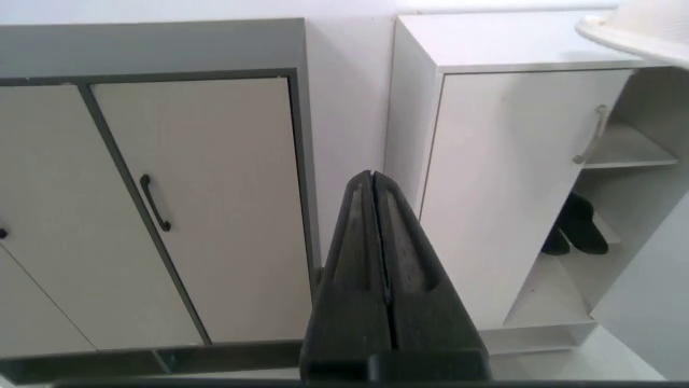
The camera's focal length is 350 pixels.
Prompt: Guess how far the spot at (69, 312) is from the lens. Tell me briefly.
Response: 28.5 inches from the camera.

Prompt: The spot at (201, 111) from the shelf at pixel (636, 160), distance? Tell me briefly.
Response: Around 30.8 inches.

Prompt: How far away does the shelf at pixel (636, 160) sit from the point where this was shot? Tell me briefly.
Response: Roughly 26.5 inches from the viewpoint.

